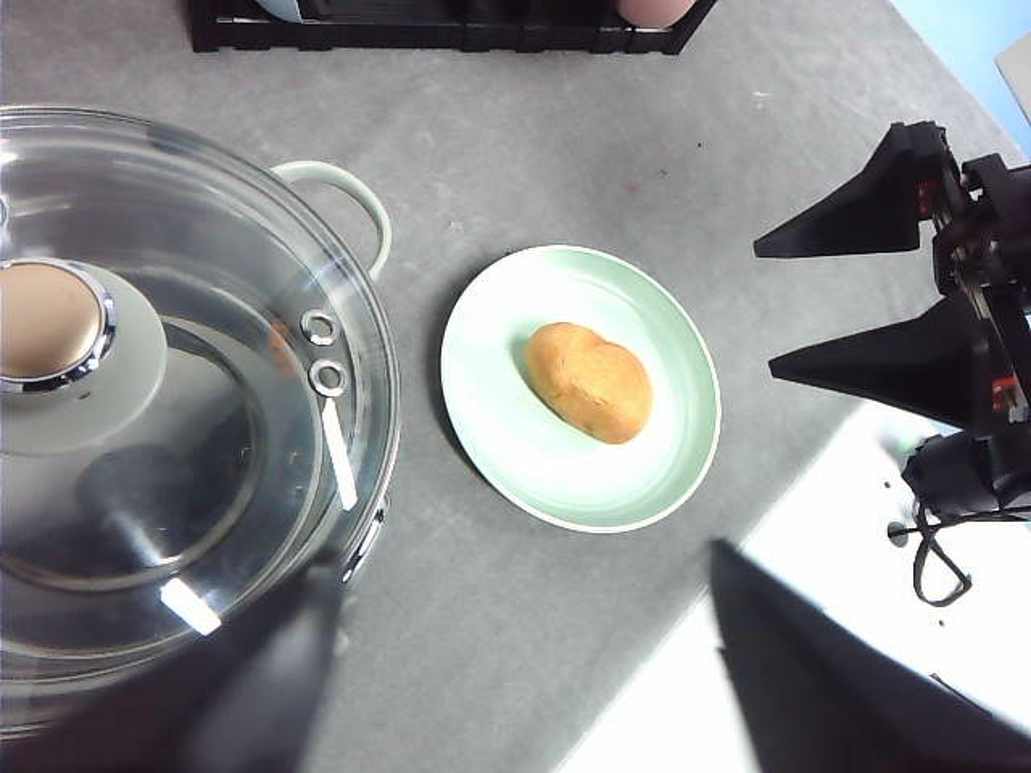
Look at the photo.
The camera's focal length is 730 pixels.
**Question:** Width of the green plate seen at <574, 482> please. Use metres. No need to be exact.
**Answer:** Approximately 0.21 m.

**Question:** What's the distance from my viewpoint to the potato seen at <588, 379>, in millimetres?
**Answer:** Approximately 474 mm.

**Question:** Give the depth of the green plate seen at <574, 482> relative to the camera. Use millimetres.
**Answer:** Approximately 486 mm.

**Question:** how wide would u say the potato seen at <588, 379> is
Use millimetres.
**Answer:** Approximately 60 mm.

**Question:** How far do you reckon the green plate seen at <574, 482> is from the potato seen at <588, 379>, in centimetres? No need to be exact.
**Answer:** Approximately 7 cm.

